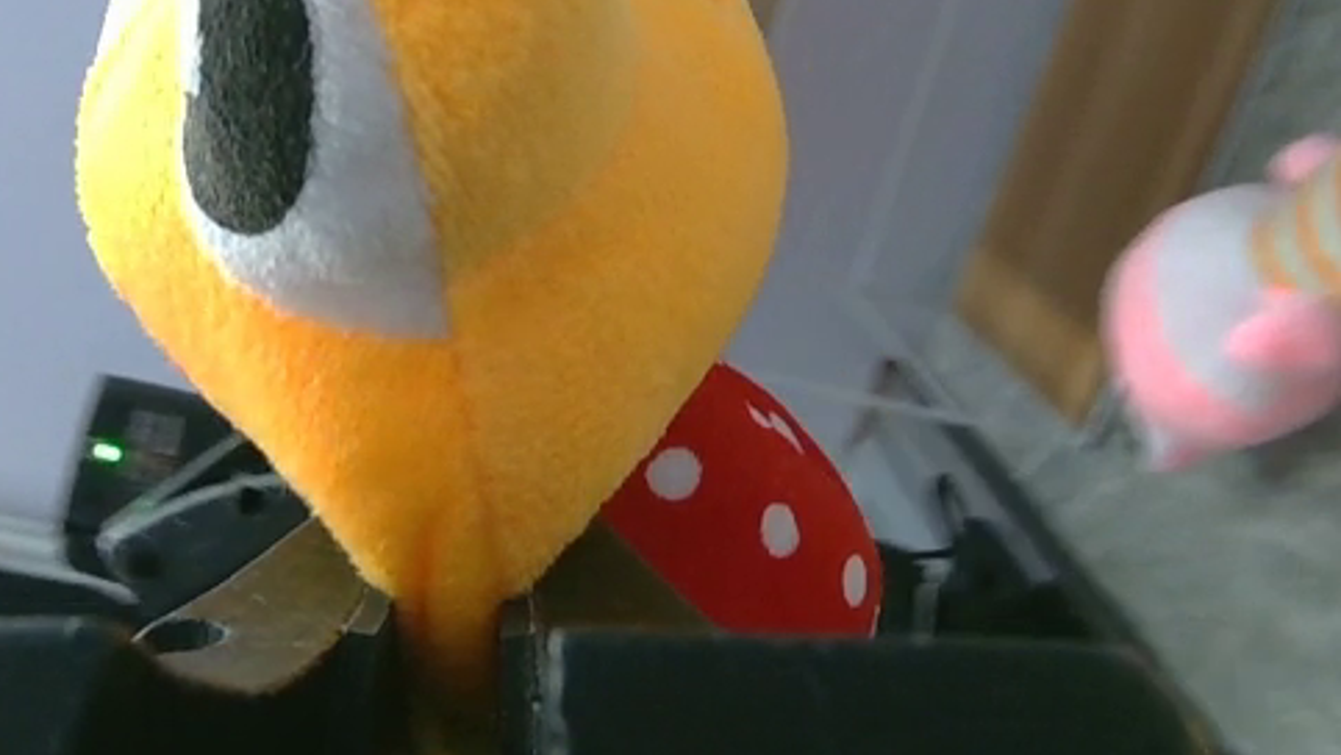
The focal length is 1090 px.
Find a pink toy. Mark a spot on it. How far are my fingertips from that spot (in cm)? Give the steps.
Where the fingertips would meet: at (478, 423), depth ≈ 14.9 cm
Pink toy: at (1247, 306), depth ≈ 41.2 cm
Ahead = object depth − fingertip depth = 41.2 − 14.9 = 26.3 cm
Right of the fingertips ≈ 28.4 cm
Down from the fingertips ≈ -1.1 cm
Distance = √(ahead² + right² + down²) = √(26.3² + 28.4² + (-1.1)²) = 38.7 cm
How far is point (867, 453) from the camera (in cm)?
87.8
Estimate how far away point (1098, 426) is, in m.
0.599
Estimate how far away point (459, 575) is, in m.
0.087
